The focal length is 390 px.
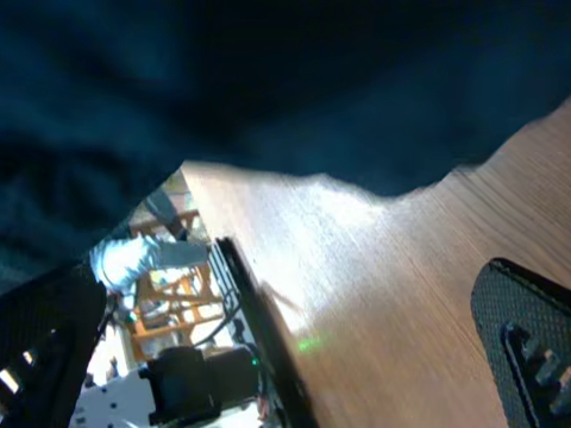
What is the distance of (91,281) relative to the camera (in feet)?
0.302

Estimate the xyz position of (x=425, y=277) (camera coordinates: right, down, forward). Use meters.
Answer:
(0.109, 0.050, 0.298)

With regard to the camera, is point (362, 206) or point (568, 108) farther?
point (362, 206)

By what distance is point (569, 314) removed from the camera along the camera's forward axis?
6.8 cm

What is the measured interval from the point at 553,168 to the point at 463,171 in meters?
0.059

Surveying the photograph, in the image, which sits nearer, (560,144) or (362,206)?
(560,144)

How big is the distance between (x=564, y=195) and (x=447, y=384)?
16.1 cm

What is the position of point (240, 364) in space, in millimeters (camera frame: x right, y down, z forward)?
(-55, 187, 481)

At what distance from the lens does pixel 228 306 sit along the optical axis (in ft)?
1.856

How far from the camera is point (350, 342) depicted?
14.95 inches

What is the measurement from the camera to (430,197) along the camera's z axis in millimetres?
290

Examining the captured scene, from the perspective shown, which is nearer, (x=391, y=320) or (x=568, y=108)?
(x=568, y=108)

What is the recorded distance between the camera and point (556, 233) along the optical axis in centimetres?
21.7

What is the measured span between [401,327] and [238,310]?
279mm

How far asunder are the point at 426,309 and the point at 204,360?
0.919 feet

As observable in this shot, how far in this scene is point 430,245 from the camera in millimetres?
293

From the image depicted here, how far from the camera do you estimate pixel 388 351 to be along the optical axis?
33.7cm

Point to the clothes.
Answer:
[274,82]
